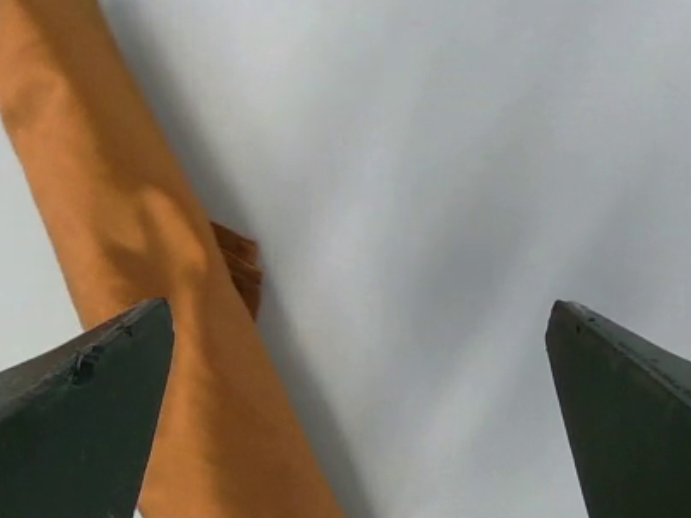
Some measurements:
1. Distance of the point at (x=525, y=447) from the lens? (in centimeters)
24.7 centimeters
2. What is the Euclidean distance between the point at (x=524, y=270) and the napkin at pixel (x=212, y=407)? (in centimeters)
12.0 centimeters
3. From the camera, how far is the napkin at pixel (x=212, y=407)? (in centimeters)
22.8 centimeters
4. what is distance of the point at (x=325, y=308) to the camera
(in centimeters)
27.4 centimeters
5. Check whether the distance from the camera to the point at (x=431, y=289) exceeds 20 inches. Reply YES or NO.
NO
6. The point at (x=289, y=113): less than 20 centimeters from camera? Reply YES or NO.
NO
